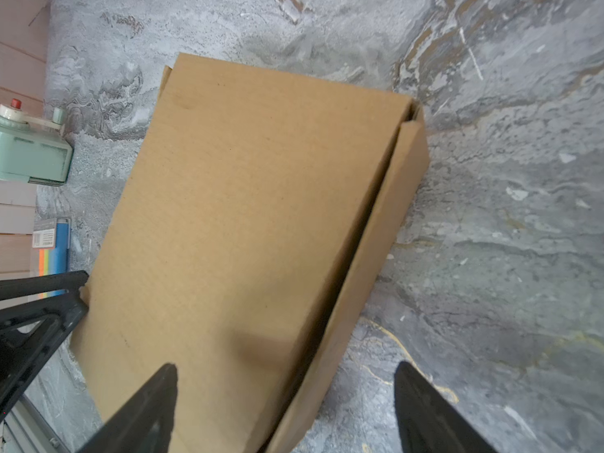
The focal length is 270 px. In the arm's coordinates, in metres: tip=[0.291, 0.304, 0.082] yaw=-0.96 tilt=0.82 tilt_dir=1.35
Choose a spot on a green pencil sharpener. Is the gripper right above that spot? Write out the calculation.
Green pencil sharpener: pixel (16, 152)
Where the gripper would land: (290, 371)
Offset right in the picture ≈ -0.401 m
Offset up in the picture ≈ 0.158 m
Picture right, in the arm's axes = (cos(yaw), sin(yaw)) = (cos(-0.96), sin(-0.96)) = (0.574, -0.819)
Picture up, in the arm's axes = (-sin(yaw), cos(yaw)) = (0.819, 0.574)
Move = offset right · picture right + offset up · picture up = -0.401 · (0.574, -0.819) + 0.158 · (0.819, 0.574) = (-0.101, 0.419) m
New position = tip + move = (0.291, 0.304) + (-0.101, 0.419) = (0.190, 0.723) m
Distance to move = √((-0.101)² + 0.419²) = 0.431 m
Lined up (within 0.02 m)? 0.431 ≥ 0.02, so no
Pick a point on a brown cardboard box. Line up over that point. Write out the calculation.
Brown cardboard box: pixel (280, 168)
Where the gripper would land: (290, 371)
Offset right in the picture ≈ -0.006 m
Offset up in the picture ≈ 0.073 m
Picture right, in the arm's axes = (cos(yaw), sin(yaw)) = (cos(-0.96), sin(-0.96)) = (0.574, -0.819)
Picture up, in the arm's axes = (-sin(yaw), cos(yaw)) = (0.819, 0.574)
Move = offset right · picture right + offset up · picture up = -0.006 · (0.574, -0.819) + 0.073 · (0.819, 0.574) = (0.056, 0.047) m
New position = tip + move = (0.291, 0.304) + (0.056, 0.047) = (0.347, 0.351) m
Distance to move = √(0.056² + 0.047²) = 0.073 m
Already lined up (within 0.02 m)? 0.073 ≥ 0.02, so no
